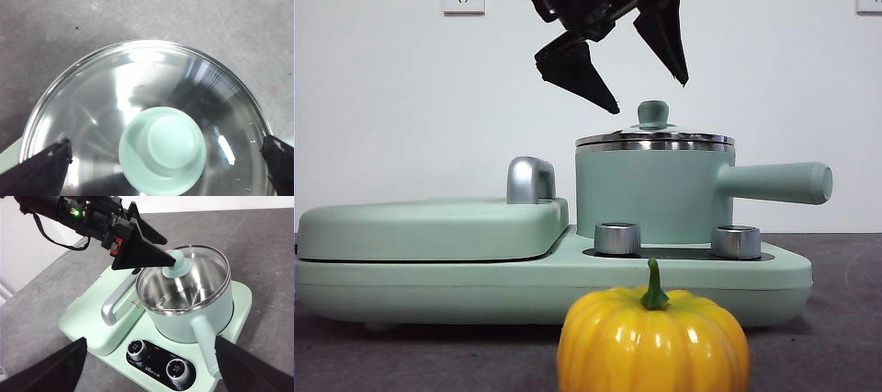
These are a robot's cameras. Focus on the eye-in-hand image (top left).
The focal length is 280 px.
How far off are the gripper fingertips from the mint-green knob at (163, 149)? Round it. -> The distance from the fingertips to the mint-green knob at (163, 149) is 1 cm.
